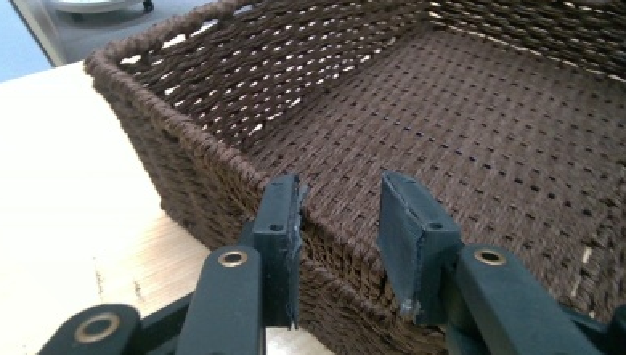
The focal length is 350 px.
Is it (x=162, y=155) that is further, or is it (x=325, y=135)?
(x=325, y=135)

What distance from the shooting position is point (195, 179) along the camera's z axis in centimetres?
17.0

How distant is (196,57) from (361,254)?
0.18 meters

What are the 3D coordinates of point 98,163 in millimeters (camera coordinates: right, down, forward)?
(-178, -12, 282)

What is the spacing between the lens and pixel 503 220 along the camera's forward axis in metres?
0.24

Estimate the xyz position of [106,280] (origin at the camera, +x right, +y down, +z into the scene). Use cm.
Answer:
(-13.3, 6.6, 21.8)

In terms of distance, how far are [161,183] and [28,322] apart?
0.11 m

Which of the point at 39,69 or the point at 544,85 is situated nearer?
the point at 544,85

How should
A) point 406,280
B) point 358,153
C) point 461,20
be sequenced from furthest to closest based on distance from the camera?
point 461,20
point 358,153
point 406,280

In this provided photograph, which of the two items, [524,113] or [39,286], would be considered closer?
[39,286]

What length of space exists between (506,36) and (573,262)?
0.871 feet

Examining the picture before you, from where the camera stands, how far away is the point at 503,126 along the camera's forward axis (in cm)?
30.8

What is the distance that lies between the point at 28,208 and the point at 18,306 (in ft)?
0.26

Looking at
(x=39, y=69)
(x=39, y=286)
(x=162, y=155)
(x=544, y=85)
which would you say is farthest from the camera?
(x=39, y=69)

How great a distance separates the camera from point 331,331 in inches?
6.87

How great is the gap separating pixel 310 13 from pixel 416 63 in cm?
14.2

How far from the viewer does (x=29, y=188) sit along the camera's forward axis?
10.38 inches

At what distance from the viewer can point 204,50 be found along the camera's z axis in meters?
0.22

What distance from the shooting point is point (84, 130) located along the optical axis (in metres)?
0.31

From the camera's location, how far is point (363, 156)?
0.28 metres

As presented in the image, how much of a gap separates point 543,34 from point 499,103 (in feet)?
0.34

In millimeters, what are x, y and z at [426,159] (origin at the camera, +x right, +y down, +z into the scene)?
(90, -14, 280)

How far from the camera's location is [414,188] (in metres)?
0.10
